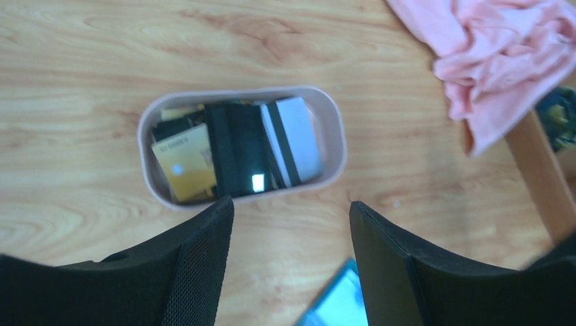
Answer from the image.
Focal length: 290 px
In standard image coordinates, is the x value of the gold card @ (185, 163) less than half the image width? yes
If the white-grey card @ (295, 139) were nudged slightly to the left from the camera's view, would the white-grey card @ (295, 139) and the gold card @ (185, 163) end up further apart or closer together? closer together
